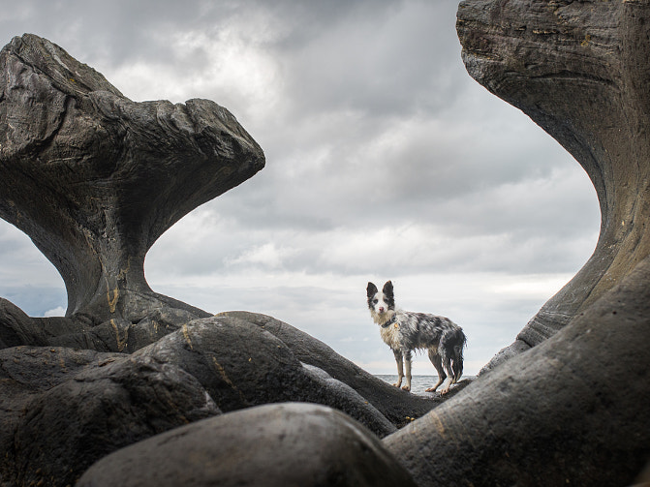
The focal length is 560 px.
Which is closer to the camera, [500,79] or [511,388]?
[511,388]

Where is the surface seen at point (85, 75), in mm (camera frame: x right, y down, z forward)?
(-4297, -3021, 9728)

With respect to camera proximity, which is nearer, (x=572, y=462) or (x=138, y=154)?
(x=572, y=462)

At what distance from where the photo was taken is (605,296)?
11.2ft

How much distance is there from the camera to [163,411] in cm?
317

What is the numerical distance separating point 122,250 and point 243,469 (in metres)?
8.28

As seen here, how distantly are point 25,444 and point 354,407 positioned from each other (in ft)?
8.35

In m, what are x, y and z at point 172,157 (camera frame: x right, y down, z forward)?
(-2.51, -1.41, 9.03)

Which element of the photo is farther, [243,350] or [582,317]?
[243,350]

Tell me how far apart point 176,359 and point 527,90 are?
3657mm

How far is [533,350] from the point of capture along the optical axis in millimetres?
3464

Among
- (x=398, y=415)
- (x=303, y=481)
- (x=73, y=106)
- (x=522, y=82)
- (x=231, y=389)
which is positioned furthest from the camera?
(x=73, y=106)

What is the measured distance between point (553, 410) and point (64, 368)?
3855 mm

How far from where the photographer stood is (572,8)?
14.7 feet

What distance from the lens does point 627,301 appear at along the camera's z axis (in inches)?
129

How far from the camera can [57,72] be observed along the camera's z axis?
8.88m

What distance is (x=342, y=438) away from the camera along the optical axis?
6.73 feet

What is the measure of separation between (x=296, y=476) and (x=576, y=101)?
13.6 ft

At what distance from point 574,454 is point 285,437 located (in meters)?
1.73

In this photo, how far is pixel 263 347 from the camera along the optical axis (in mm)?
4519

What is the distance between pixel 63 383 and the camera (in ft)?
11.3

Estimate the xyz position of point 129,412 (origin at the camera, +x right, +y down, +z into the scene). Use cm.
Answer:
(-112, 97, 312)

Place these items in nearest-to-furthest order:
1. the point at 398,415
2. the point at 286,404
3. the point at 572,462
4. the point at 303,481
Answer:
the point at 303,481 < the point at 286,404 < the point at 572,462 < the point at 398,415
